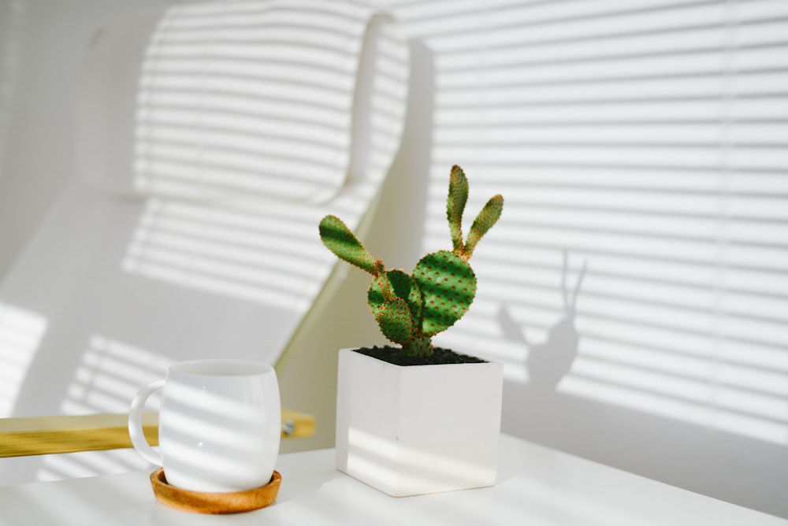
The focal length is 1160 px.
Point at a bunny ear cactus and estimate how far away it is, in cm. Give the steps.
Pixel: (427, 279)
Endpoints: (375, 317), (503, 198)
Span in the image = sqrt((503 - 375)^2 + (317 - 198)^2) = 175 px
Real span ≈ 14.6 cm
Depth = focal length * real span / span in the image = 1160 * 14.6 / 175 = 96.8 cm
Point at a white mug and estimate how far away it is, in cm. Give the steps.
Pixel: (213, 424)
Endpoints: (128, 432), (280, 418)
Span in the image = sqrt((280 - 128)^2 + (432 - 418)^2) = 153 px
Real span ≈ 11.5 cm
Depth = focal length * real span / span in the image = 1160 * 11.5 / 153 = 87.2 cm
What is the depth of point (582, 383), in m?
1.187
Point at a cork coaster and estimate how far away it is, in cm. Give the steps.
Pixel: (213, 498)
Endpoints: (154, 493), (275, 498)
Span in the image = sqrt((275 - 154)^2 + (498 - 493)^2) = 121 px
Real span ≈ 9.3 cm
Depth = focal length * real span / span in the image = 1160 * 9.3 / 121 = 89.2 cm
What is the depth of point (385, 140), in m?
1.349
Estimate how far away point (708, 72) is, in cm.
108.6
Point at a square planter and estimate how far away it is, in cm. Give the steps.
Pixel: (418, 424)
Endpoints: (336, 415), (499, 432)
Span in the image = sqrt((499 - 336)^2 + (432 - 415)^2) = 164 px
Real span ≈ 13.6 cm
Depth = focal length * real span / span in the image = 1160 * 13.6 / 164 = 96.2 cm
